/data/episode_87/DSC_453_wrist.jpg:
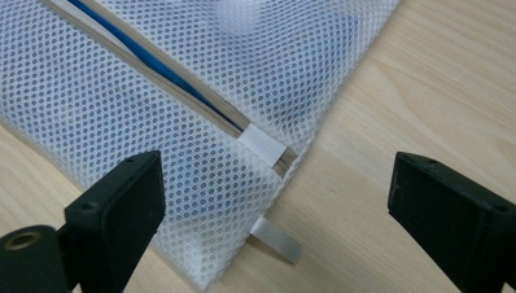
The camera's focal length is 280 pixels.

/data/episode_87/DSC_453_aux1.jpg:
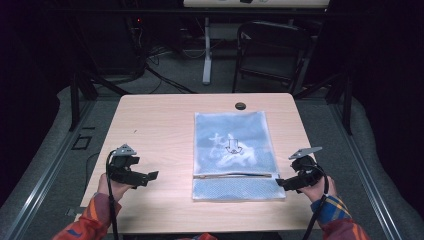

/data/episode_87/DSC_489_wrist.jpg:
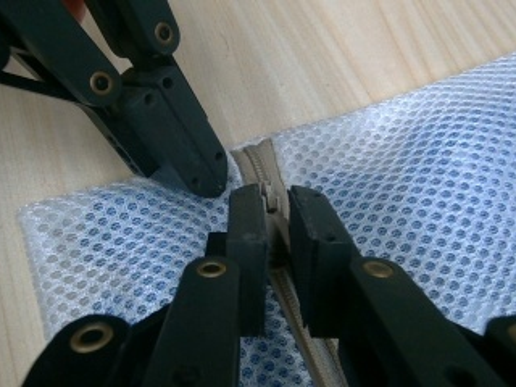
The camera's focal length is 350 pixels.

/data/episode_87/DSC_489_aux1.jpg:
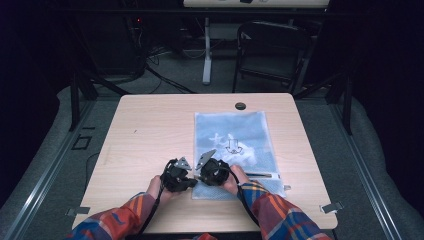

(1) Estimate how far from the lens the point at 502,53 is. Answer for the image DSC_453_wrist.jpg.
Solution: 0.187 m
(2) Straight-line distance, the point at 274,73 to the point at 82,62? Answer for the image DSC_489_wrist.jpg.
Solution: 0.086 m
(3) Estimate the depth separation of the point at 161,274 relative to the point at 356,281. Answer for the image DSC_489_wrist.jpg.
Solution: 0.024 m
